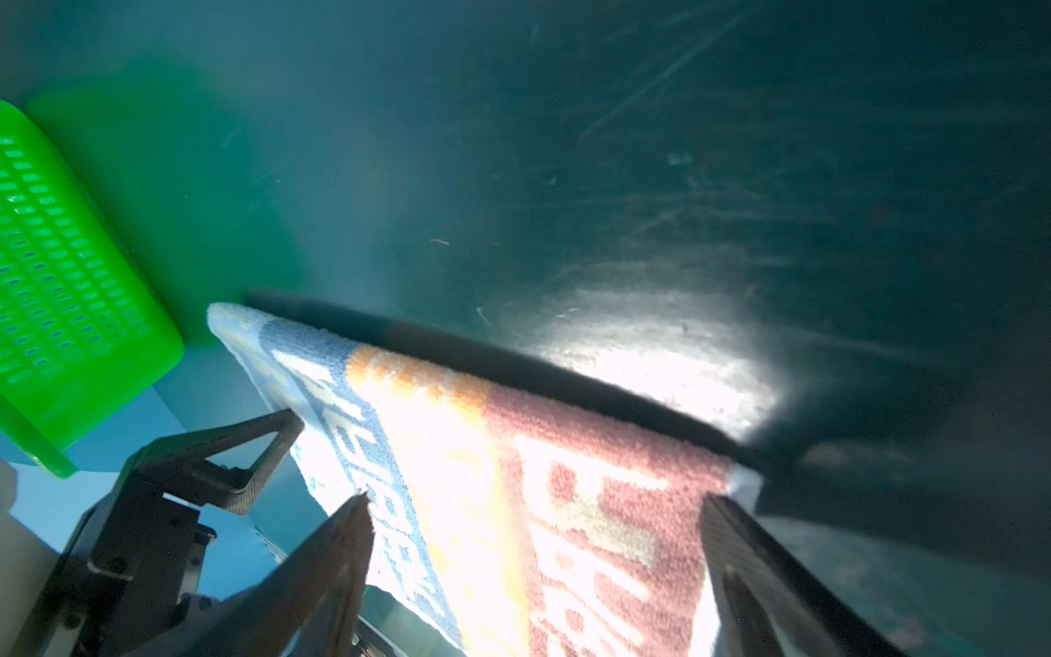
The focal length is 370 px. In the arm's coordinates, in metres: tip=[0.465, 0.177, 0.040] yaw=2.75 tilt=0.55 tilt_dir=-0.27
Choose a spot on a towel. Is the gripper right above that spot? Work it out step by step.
Towel: pixel (538, 502)
Where the gripper would land: (552, 469)
Offset right in the image: about -0.005 m
Offset up in the image: about -0.019 m
Image right, in the arm's axes = (cos(yaw), sin(yaw)) = (cos(2.75), sin(2.75)) = (-0.924, 0.382)
Image up, in the arm's axes = (-sin(yaw), cos(yaw)) = (-0.382, -0.924)
Move = offset right * image right + offset up * image up = -0.005 * (-0.924, 0.382) + (-0.019) * (-0.382, -0.924) = (0.012, 0.016) m
Target = tip + move = (0.465, 0.177) + (0.012, 0.016) = (0.477, 0.193) m
Length of the move = sqrt(0.012^2 + 0.016^2) = 0.02000 m
Lined up (within 0.02 m)? 0.02000 >= 0.02, so no
